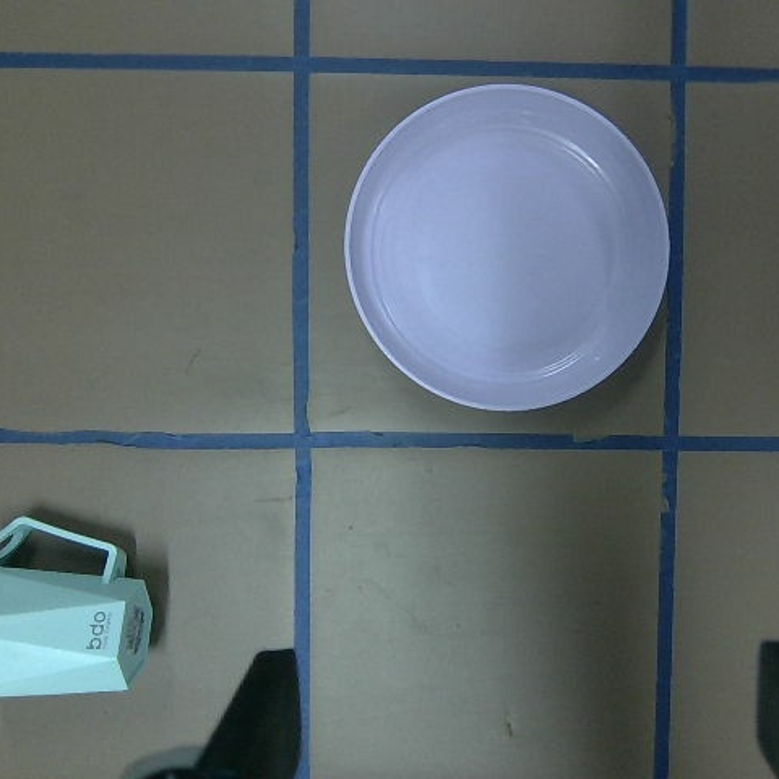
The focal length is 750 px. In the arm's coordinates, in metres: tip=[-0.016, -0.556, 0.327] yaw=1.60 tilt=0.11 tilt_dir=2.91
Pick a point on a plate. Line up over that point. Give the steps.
Plate: at (510, 244)
Where the gripper would land: (474, 477)
Gap right in the picture ≈ 0.026 m
Gap up in the picture ≈ 0.152 m
Picture right, in the arm's axes = (cos(yaw), sin(yaw)) = (cos(1.60), sin(1.60)) = (-0.029, 1.000)
Picture up, in the arm's axes = (-sin(yaw), cos(yaw)) = (-1.000, -0.029)
Move = gap right · picture right + gap up · picture up = 0.026 · (-0.029, 1.000) + 0.152 · (-1.000, -0.029) = (-0.153, 0.022) m
Target = tip + move = (-0.016, -0.556) + (-0.153, 0.022) = (-0.169, -0.534) m
Length of the move = √((-0.153)² + 0.022²) = 0.155 m
Lined up before the move (within 0.02 m)? 0.155 ≥ 0.02, so no
